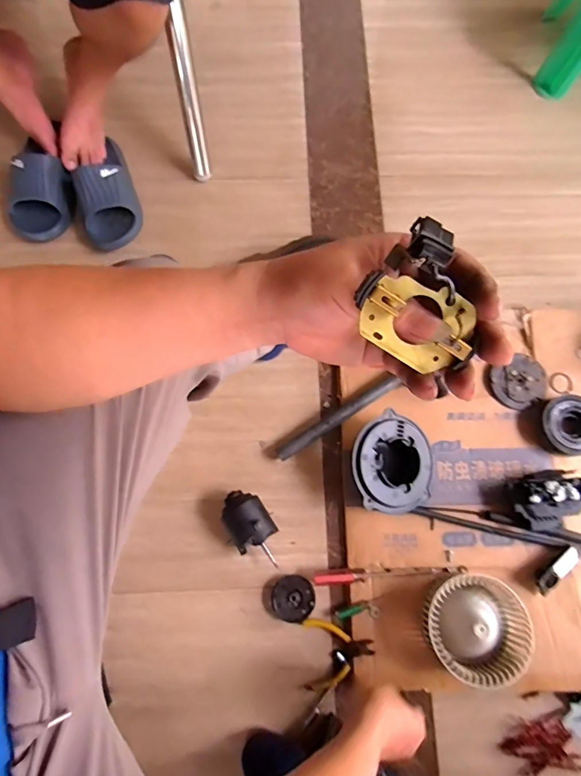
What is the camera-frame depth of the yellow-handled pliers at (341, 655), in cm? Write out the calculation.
Edges: (317, 618), (317, 691)
True size across the view ≈ 11.4 cm
Size in the image = 691 − 618 = 73 px
Focal length ≈ 440 px
Depth = focal length × true size ÷ size in the image = 440 × 11.4 ÷ 73 = 68.7 cm
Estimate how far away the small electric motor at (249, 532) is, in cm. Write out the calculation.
Edges: (230, 492), (276, 567)
True size across the view ≈ 14.5 cm
Size in the image = √((276 − 230)² + (567 − 492)²) = 88 px
Depth = focal length × true size ÷ size in the image = 440 × 14.5 ÷ 88 = 72.5 cm
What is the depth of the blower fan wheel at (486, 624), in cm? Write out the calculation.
Edges: (479, 574), (479, 689)
True size across the view ≈ 17.4 cm
Size in the image = 689 − 574 = 115 px
Depth = focal length × true size ÷ size in the image = 440 × 17.4 ÷ 115 = 66.6 cm
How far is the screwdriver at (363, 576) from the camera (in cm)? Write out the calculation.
Edges: (311, 579), (441, 571)
True size across the view ≈ 20.9 cm
Size in the image = √((441 − 311)² + (579 − 571)²) = 130 px
Depth = focal length × true size ÷ size in the image = 440 × 20.9 ÷ 130 = 70.7 cm
